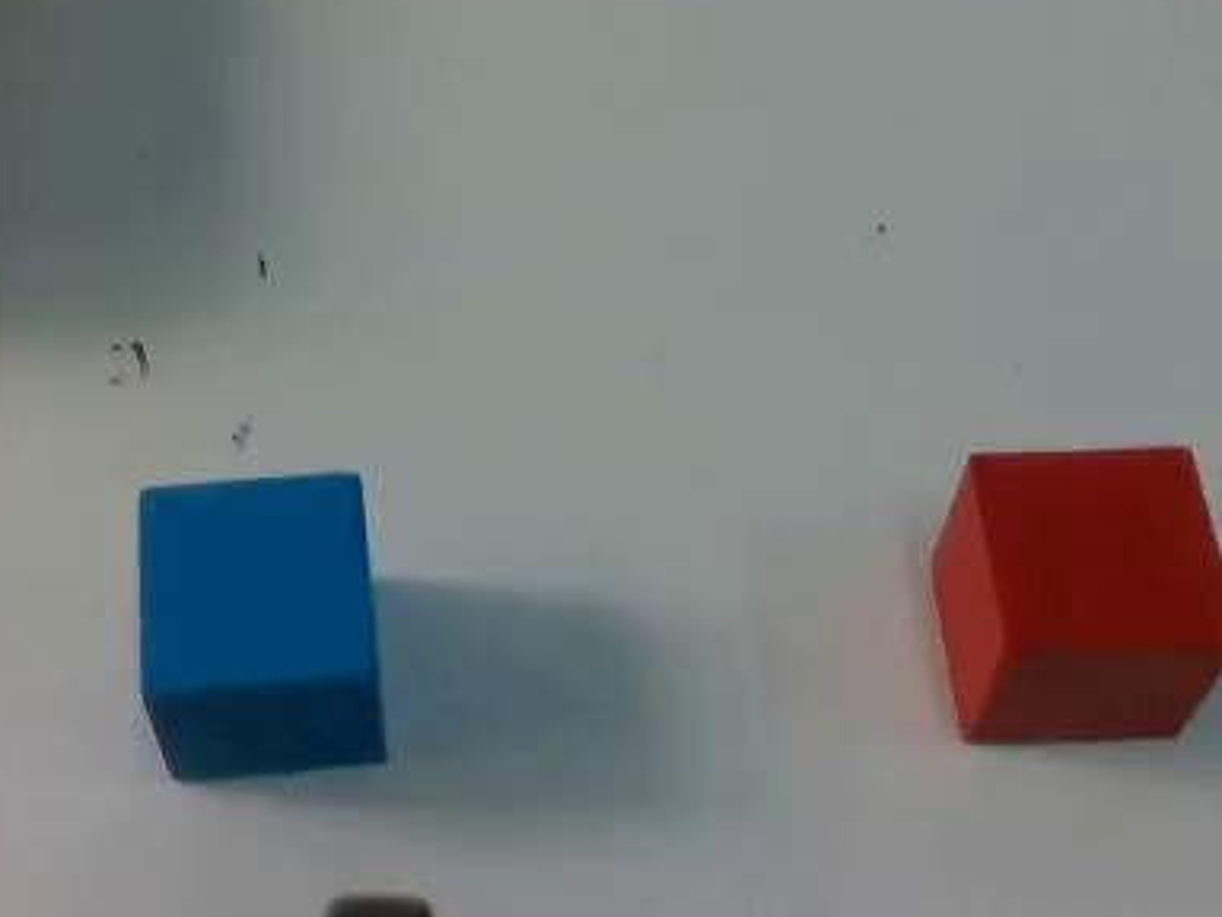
<question>If something were placed exactly halfway between the blue cube at <259, 622> and the red cube at <1077, 593>, would it appear to the right of the blue cube at <259, 622>?</question>
<answer>yes</answer>
<question>To avoid crossing, the arm entering from the image's right edge should take which object, the red cube at <1077, 593> or the blue cube at <259, 622>?</question>
<answer>the red cube</answer>
